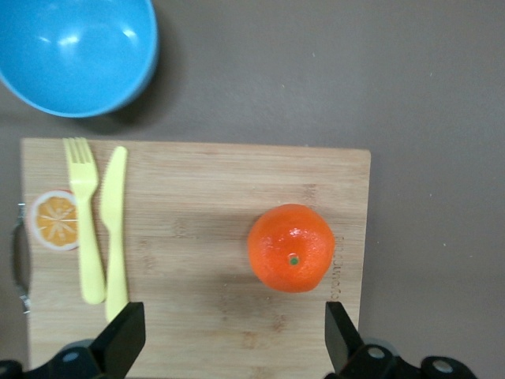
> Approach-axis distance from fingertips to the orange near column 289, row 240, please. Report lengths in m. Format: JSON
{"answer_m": 0.075}
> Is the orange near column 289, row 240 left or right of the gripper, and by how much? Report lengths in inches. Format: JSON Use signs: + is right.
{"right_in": 1.5}
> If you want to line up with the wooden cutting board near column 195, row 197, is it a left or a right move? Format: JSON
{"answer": "left"}
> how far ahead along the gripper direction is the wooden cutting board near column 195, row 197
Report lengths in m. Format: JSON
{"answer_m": 0.129}
